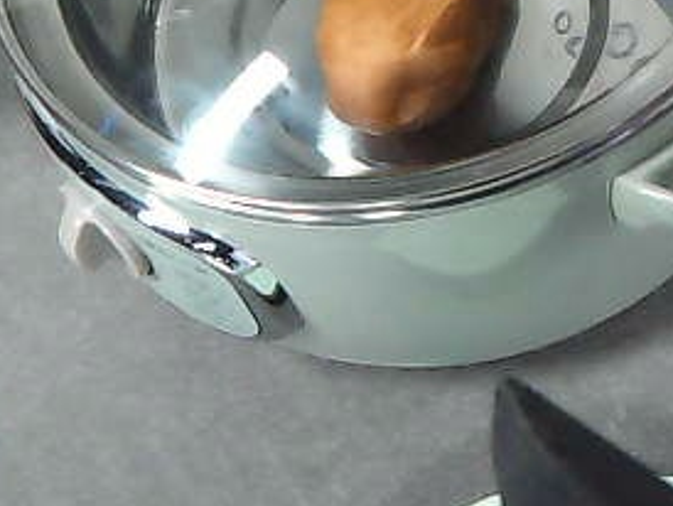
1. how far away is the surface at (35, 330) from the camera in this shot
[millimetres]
432 millimetres
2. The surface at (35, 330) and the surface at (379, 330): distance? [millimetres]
165 millimetres
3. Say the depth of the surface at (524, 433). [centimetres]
12 centimetres
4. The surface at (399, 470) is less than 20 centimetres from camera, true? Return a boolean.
false
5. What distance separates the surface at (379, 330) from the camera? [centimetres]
33 centimetres
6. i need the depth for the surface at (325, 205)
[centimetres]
28 centimetres
